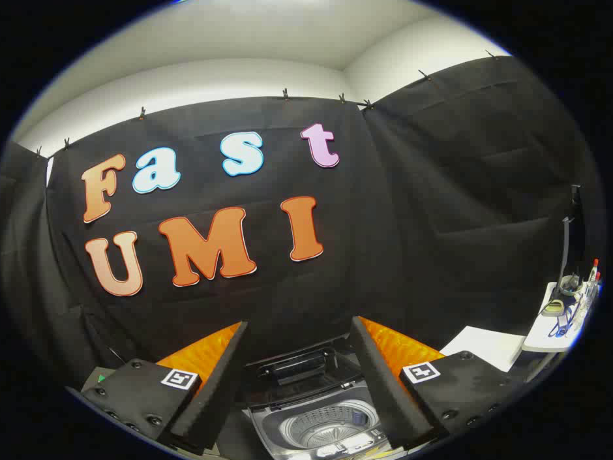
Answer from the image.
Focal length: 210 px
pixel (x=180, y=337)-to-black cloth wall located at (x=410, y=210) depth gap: 29 cm.
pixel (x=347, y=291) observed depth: 104 cm.
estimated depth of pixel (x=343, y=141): 111 cm.
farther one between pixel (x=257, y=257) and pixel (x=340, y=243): Pixel (x=340, y=243).
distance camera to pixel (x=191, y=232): 81 cm.
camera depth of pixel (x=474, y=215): 77 cm.
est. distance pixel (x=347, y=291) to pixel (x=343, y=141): 94 cm.
